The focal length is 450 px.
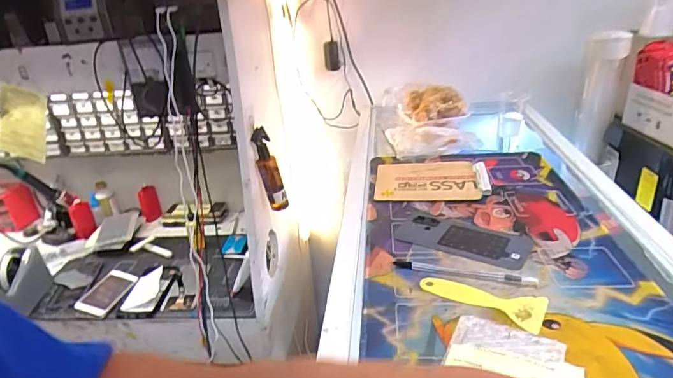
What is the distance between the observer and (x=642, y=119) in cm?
90.9

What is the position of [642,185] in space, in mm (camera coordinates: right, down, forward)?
(610, -7, 903)

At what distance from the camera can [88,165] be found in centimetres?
129.7

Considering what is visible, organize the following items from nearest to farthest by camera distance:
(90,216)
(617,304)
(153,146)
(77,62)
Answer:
(617,304) < (77,62) < (153,146) < (90,216)

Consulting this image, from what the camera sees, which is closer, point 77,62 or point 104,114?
point 77,62

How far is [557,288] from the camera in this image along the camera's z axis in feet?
1.558

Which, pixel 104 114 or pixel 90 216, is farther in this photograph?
pixel 90 216

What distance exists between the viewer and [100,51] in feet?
2.711

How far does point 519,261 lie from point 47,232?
1.237 metres

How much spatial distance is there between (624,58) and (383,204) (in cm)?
59.6

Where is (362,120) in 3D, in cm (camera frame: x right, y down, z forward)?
(6.8, -17.6, 116.7)

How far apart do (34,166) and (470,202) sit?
122.5cm

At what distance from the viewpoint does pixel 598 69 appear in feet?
3.105

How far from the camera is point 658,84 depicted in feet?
2.850

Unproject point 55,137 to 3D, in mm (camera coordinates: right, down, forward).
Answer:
(-684, -127, 1105)

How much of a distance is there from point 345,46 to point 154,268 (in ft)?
2.440

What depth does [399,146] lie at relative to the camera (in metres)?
0.817

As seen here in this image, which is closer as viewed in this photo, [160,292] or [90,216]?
[160,292]

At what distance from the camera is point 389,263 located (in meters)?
0.538

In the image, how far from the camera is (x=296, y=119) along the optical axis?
4.318 feet

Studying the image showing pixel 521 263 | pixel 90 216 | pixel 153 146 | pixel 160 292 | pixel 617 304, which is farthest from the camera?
pixel 90 216

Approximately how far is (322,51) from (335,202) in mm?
434

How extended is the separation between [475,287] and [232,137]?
0.768 m
